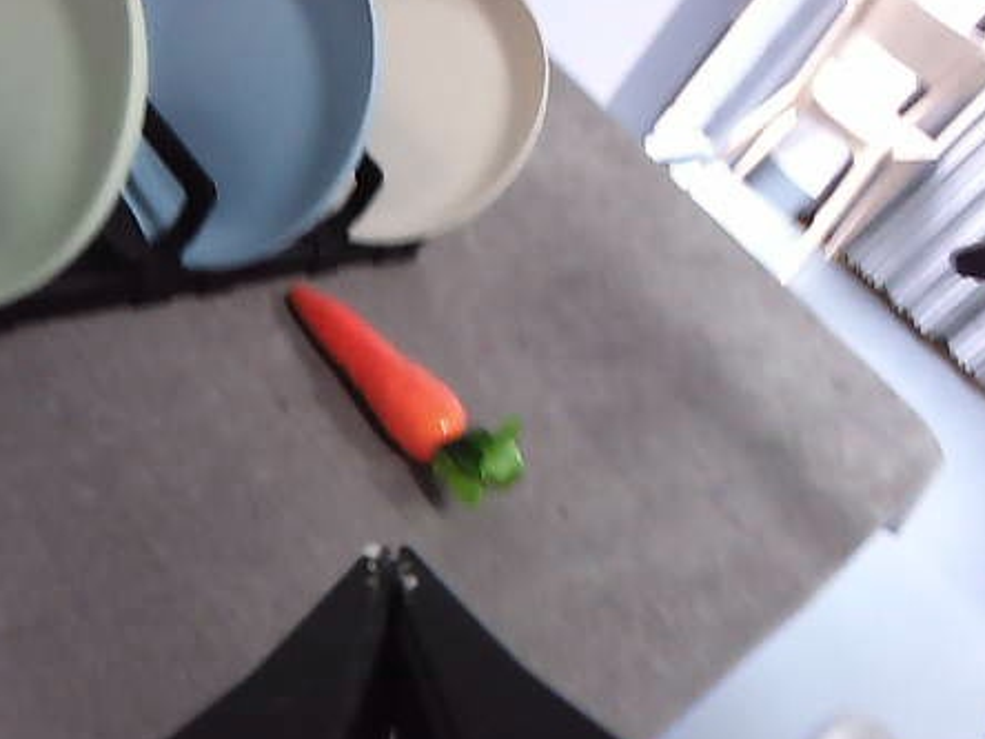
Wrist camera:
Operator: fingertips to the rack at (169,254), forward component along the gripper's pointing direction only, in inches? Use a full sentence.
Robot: The gripper's remaining advance to be level with the rack at (169,254) is 16.3 inches.
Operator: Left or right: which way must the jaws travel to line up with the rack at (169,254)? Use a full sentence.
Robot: The rack at (169,254) lies to the gripper's left.
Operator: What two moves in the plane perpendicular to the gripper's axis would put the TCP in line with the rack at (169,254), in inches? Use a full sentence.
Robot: The in-plane displacement from the gripper axis to the rack at (169,254) amounts to 4.6 inches left and 2.1 inches down.
